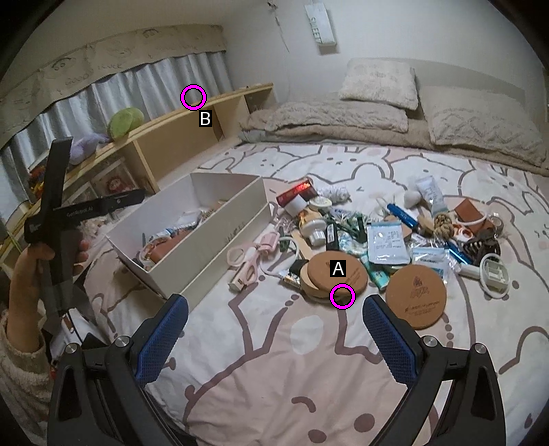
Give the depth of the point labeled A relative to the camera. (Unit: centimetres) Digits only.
29.8
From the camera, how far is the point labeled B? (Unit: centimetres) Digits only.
105.9
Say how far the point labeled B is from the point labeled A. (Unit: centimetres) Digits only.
138.1
